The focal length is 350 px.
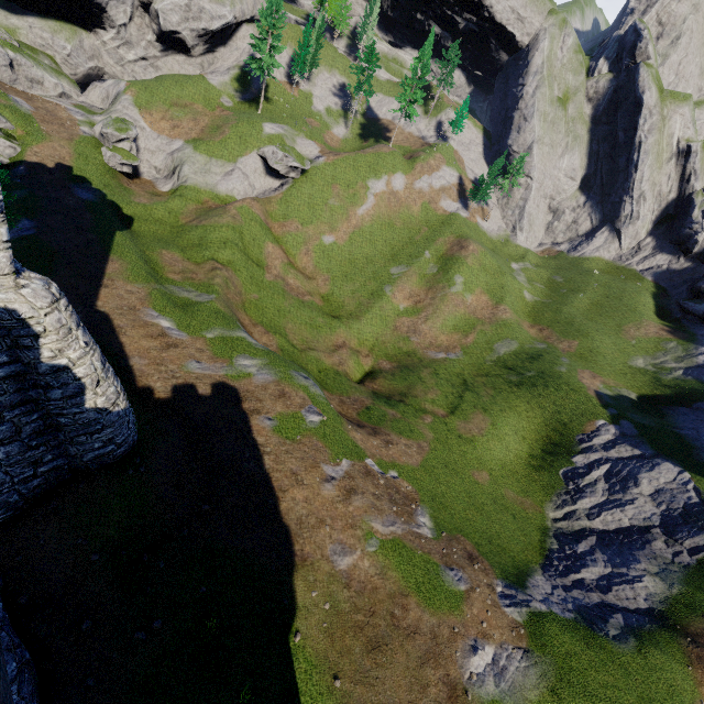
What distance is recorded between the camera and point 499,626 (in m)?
18.8

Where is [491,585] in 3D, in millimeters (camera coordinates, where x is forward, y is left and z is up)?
(21078, -8332, -13997)

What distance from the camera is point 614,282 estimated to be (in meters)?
58.7

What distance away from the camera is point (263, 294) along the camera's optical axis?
40750mm

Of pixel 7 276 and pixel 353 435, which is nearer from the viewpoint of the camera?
pixel 7 276

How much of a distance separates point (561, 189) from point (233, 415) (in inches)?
2934

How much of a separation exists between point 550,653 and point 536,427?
23.2m

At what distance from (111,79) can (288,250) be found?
36396mm

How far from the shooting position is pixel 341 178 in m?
56.1

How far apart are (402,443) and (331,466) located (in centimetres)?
969

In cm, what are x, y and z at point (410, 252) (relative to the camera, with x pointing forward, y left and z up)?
(5575, -932, 1577)

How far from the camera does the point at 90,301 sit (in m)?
26.3

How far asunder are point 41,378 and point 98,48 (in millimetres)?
69056

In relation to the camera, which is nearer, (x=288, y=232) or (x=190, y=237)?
(x=190, y=237)

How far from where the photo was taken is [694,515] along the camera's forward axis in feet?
88.6

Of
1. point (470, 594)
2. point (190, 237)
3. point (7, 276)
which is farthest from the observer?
point (190, 237)

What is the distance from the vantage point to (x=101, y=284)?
28.1 m

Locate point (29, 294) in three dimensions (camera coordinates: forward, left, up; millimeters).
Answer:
(11062, 10146, 1815)

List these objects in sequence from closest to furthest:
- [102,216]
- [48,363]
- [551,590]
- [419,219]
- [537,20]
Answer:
[48,363], [551,590], [102,216], [419,219], [537,20]

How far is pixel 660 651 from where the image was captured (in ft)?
63.1

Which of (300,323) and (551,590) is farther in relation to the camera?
(300,323)

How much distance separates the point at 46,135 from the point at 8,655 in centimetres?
5107

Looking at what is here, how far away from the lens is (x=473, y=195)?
61625mm
